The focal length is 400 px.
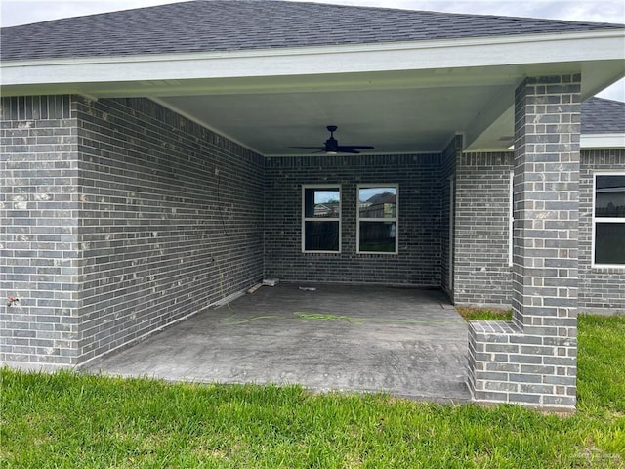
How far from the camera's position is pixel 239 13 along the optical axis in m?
5.12

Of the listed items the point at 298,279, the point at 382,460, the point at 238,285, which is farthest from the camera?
the point at 298,279

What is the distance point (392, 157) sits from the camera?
934 cm

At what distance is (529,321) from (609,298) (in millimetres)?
4965

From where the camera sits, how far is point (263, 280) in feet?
31.4

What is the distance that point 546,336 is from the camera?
322 centimetres

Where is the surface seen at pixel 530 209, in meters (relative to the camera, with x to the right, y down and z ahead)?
(1.77, -0.20, 3.26)

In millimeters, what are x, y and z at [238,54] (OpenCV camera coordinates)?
(-635, -1551, 3457)

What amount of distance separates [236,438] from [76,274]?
2340mm

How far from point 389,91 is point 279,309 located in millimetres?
3906

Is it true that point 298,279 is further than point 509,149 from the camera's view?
Yes

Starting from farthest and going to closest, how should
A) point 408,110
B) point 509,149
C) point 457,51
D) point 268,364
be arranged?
point 509,149 > point 408,110 > point 268,364 > point 457,51

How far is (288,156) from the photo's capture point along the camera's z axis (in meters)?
9.73

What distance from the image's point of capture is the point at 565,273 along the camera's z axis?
127 inches

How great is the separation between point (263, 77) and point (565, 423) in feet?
11.9

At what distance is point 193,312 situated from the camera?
20.8 ft

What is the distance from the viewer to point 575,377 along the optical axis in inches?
125

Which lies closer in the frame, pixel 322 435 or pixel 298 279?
pixel 322 435

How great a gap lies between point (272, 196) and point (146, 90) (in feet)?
19.6

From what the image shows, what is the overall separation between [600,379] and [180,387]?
383 centimetres

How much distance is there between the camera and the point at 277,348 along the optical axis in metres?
4.65

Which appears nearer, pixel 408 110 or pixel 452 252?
pixel 408 110

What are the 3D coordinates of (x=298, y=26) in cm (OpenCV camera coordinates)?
(-14, -211, 408)
